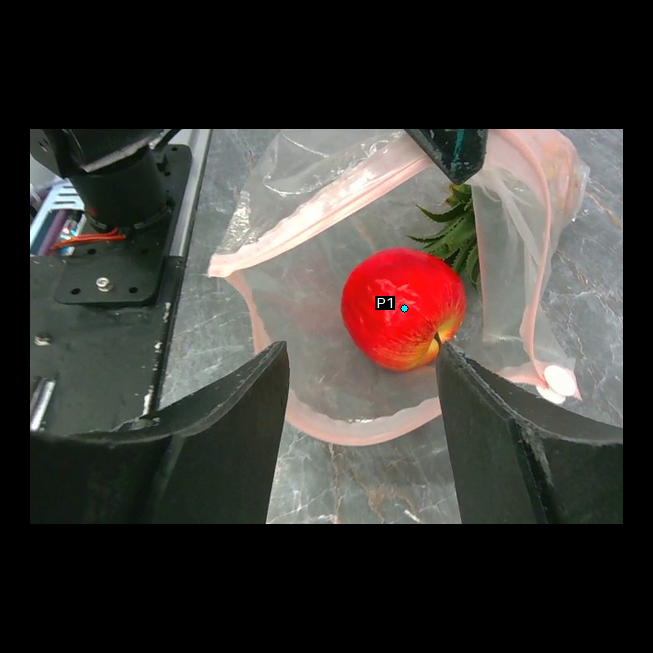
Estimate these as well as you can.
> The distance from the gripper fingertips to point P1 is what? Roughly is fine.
85 mm
